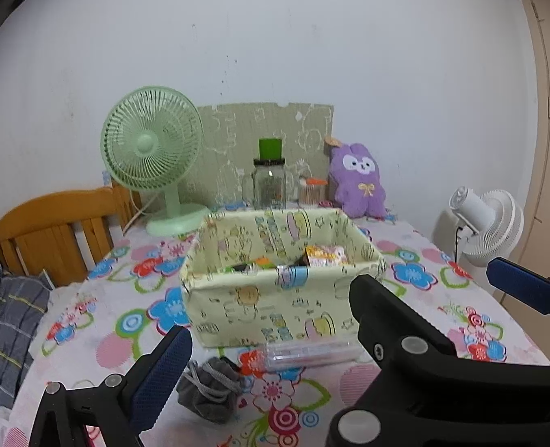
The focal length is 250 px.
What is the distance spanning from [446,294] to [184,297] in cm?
36.1

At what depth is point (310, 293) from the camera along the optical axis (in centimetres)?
22.3

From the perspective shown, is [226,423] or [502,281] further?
[226,423]

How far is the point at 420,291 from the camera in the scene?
320 mm

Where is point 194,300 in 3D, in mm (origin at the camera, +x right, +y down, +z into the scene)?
(-73, 67, 208)

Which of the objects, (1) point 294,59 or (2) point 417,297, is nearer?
(2) point 417,297

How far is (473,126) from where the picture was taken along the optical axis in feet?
2.198

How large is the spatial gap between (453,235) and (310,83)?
798mm

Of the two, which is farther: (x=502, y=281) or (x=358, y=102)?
(x=358, y=102)

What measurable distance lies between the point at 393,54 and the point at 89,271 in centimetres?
124.0

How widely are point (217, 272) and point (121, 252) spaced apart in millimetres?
280

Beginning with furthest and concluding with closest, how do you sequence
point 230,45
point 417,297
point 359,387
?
point 230,45, point 417,297, point 359,387

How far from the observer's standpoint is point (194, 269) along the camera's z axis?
23.6 cm

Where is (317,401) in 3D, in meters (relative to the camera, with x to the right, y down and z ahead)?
(0.036, 0.159, 0.182)

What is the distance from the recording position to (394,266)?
0.386m

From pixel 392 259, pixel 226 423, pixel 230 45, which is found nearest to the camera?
pixel 226 423

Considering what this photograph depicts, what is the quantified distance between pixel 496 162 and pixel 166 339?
1215 mm

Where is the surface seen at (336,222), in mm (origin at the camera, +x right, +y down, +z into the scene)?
(88, -2, 355)

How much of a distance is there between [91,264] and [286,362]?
839 millimetres

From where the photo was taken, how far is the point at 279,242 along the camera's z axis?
36.0cm

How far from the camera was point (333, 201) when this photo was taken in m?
0.700

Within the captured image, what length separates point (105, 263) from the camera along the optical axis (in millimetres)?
425

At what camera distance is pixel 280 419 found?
0.547 ft
